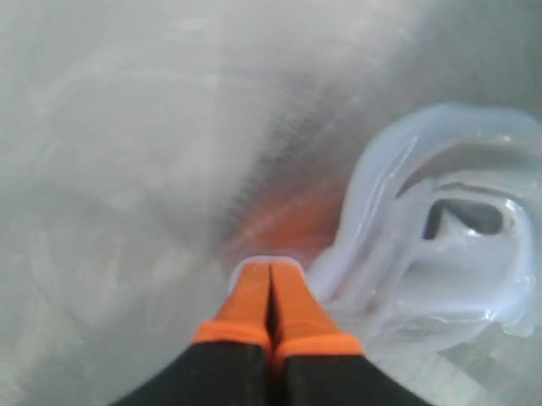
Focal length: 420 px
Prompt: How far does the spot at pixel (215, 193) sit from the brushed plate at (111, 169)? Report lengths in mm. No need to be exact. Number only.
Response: 28

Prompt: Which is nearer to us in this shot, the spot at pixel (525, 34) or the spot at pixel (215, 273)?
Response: spot at pixel (525, 34)

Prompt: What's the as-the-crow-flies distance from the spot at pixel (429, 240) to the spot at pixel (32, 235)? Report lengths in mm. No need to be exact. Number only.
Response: 108

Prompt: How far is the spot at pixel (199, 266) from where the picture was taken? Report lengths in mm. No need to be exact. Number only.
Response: 116

